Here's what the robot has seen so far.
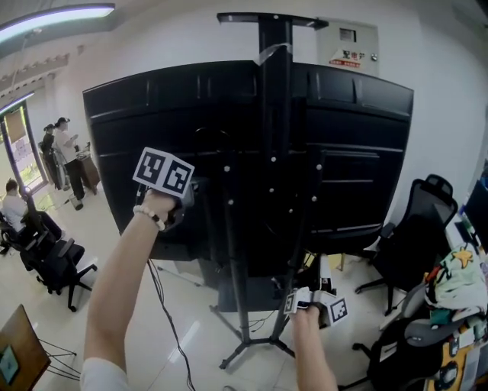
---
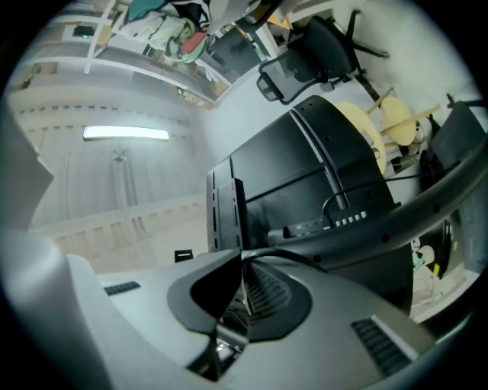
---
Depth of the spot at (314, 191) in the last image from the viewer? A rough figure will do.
About 26 cm.
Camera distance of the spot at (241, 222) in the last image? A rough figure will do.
About 30 cm.
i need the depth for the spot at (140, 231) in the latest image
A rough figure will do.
About 118 cm.
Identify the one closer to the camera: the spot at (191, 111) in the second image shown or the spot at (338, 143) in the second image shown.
The spot at (338, 143) in the second image shown.
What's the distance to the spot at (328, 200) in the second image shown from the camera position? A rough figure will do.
About 23 cm.
